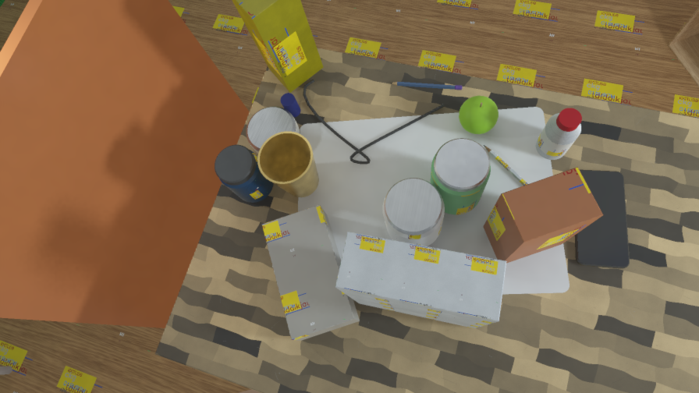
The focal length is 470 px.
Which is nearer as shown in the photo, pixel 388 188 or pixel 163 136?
pixel 388 188

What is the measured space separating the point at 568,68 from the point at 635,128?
1181 mm

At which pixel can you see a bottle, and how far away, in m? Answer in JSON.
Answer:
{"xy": [559, 134], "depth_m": 0.659}

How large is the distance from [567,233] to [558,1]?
162.1 centimetres

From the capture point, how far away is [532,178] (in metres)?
0.724

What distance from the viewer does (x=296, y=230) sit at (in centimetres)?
68.7

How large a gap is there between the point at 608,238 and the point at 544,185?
0.204m

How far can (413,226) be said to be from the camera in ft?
2.045

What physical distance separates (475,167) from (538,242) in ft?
0.403

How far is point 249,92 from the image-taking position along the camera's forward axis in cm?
194.1

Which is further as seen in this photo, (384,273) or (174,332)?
(174,332)

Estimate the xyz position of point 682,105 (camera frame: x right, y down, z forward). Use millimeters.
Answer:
(1185, -324, 1672)

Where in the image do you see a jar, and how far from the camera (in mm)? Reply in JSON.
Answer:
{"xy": [460, 174], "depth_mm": 614}

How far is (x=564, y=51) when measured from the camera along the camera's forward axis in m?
1.799

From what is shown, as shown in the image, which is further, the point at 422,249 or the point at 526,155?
the point at 526,155

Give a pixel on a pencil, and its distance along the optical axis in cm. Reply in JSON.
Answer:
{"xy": [427, 85], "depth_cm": 79.0}

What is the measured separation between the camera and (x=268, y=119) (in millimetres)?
779

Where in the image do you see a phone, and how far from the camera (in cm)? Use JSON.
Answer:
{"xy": [609, 228], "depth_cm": 67.9}

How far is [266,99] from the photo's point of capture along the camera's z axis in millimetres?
834

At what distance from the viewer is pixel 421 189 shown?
0.637 metres

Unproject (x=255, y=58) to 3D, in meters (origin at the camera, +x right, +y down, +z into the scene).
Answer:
(-0.398, -0.586, 1.988)
